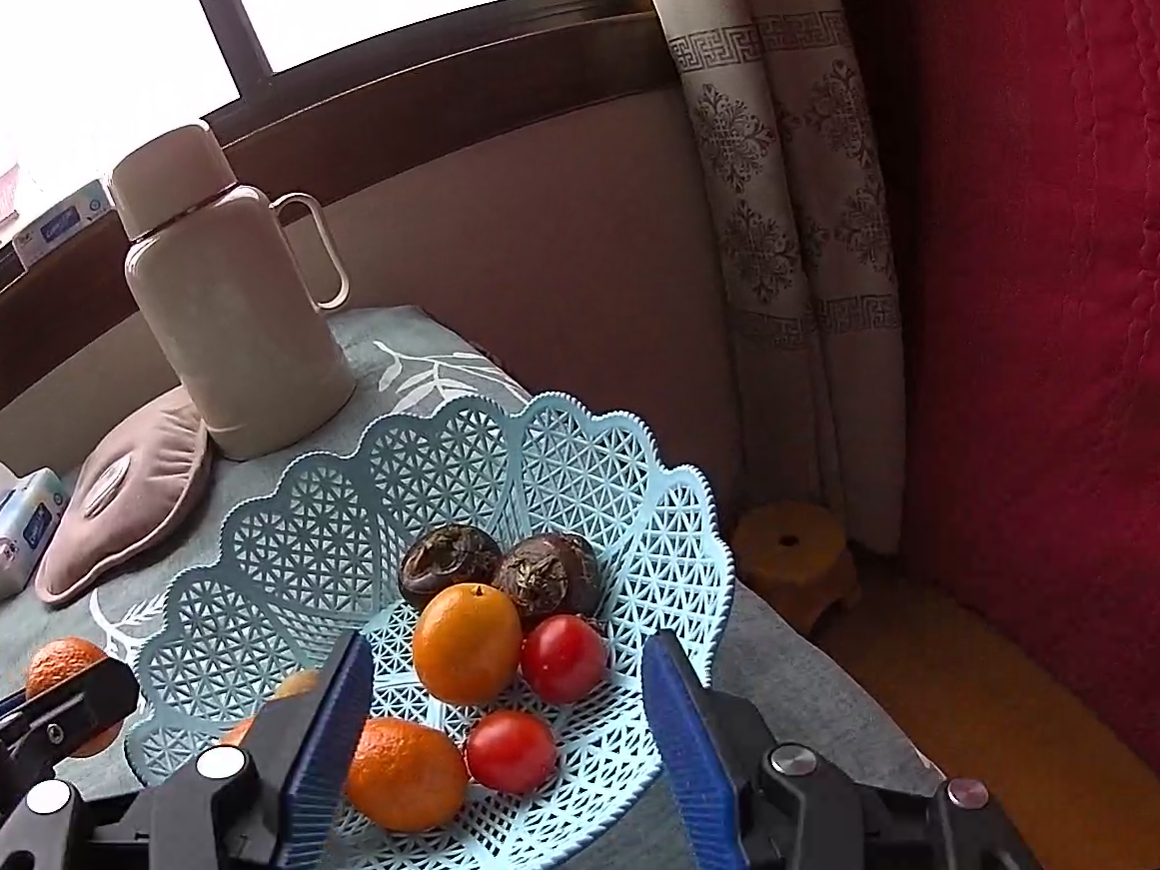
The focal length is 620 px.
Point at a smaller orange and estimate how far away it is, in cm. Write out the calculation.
Pixel: (467, 635)
Edges: (454, 704), (478, 583)
Span in pixels = sqrt((478 - 454)**2 + (704 - 583)**2) = 123 px
Real span ~ 4.1 cm
Depth = focal length * real span / span in pixels = 620 * 4.1 / 123 = 20.7 cm
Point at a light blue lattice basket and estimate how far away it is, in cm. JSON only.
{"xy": [306, 567], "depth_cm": 26.9}
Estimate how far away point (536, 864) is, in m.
0.113
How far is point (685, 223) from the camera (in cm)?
79.8
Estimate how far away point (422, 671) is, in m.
0.198
